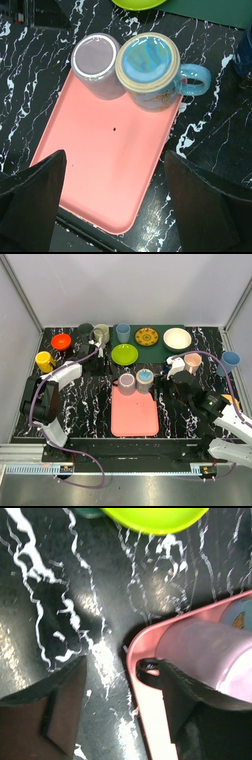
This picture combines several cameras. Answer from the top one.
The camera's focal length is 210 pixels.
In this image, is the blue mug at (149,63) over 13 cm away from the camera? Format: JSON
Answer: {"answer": true}
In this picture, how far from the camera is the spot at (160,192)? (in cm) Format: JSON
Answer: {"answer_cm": 34.4}
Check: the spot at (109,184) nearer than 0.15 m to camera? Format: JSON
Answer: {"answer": false}
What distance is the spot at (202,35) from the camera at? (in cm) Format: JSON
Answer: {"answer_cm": 37.4}
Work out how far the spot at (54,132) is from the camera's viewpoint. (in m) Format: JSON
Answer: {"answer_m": 0.396}
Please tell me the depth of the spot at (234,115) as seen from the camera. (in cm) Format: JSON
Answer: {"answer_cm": 34.1}
